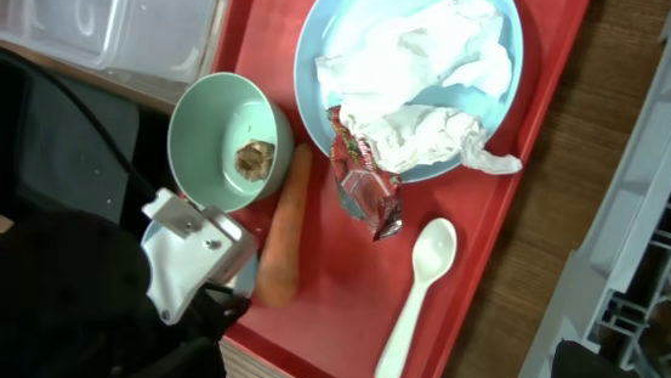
Suppose the camera were aimed squarely at the carrot. Which way, left or right, should it pan to center the white tissue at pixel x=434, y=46?
A. left B. right
B. right
After rotating the picture half a turn, is the carrot on the left or right of the white tissue?
A. left B. right
B. right
